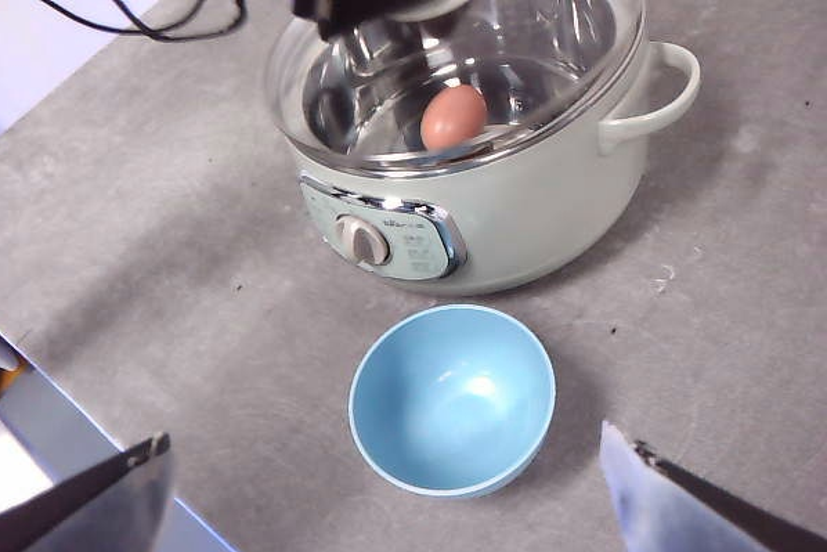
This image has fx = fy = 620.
Give me the in-plane correction for aiming the gripper at the steamer at (x=495, y=194). 0.057 metres to the right / 0.016 metres up
lateral delta fingertips to the brown egg at (x=452, y=116) 0.041 metres to the right
What is the distance that the fingertips are from the blue bowl at (x=452, y=399)? 0.273 metres
